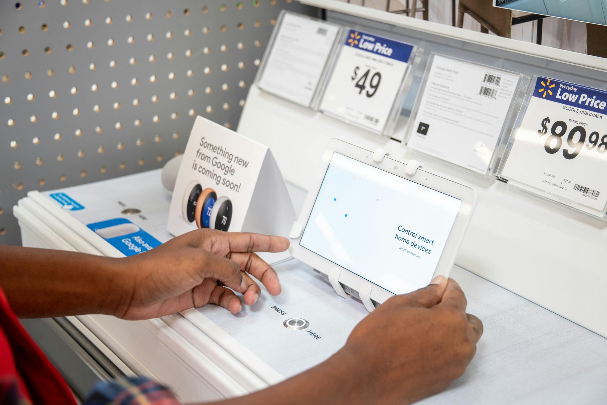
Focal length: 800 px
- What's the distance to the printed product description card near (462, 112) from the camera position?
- 0.909 m, roughly.
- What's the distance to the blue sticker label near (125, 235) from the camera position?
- 0.922 m, roughly.
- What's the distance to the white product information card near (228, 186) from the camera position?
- 0.886 m, roughly.
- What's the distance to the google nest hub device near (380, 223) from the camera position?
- 0.811 m, roughly.
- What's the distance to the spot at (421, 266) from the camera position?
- 0.781 m, roughly.
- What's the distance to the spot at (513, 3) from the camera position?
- 0.854 m, roughly.
